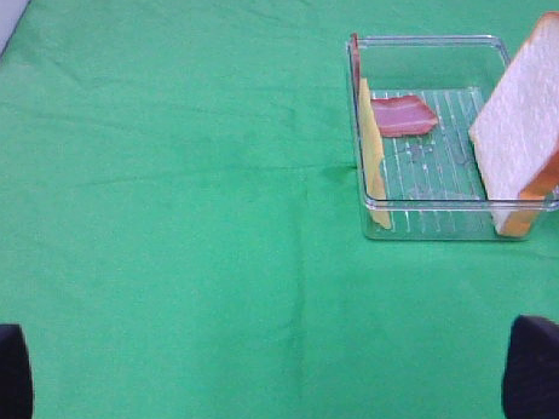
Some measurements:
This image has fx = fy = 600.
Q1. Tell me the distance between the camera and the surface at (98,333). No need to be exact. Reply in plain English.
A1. That's 394 millimeters.

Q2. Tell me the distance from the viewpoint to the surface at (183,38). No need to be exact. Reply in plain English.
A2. I'd estimate 604 millimeters.

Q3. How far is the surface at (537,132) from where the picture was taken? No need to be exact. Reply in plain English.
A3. Looks like 400 millimeters.

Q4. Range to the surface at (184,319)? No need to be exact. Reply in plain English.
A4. Roughly 401 millimeters from the viewpoint.

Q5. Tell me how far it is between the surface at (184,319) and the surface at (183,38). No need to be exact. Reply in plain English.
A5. My estimate is 322 millimeters.

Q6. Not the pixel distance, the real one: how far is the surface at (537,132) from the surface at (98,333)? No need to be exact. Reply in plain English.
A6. It's about 319 millimeters.

